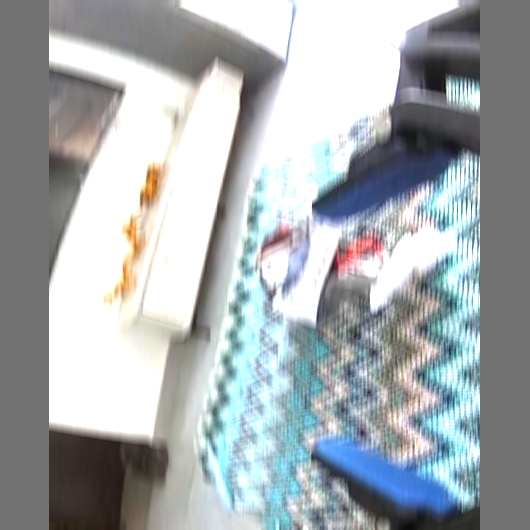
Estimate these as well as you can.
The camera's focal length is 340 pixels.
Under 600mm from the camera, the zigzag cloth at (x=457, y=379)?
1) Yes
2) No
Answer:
1
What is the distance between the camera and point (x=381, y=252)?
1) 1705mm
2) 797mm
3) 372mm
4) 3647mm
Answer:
3
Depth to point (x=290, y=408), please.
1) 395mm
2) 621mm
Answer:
1
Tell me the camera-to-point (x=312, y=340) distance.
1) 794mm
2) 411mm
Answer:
2
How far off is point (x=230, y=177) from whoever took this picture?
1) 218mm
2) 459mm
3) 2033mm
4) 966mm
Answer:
3
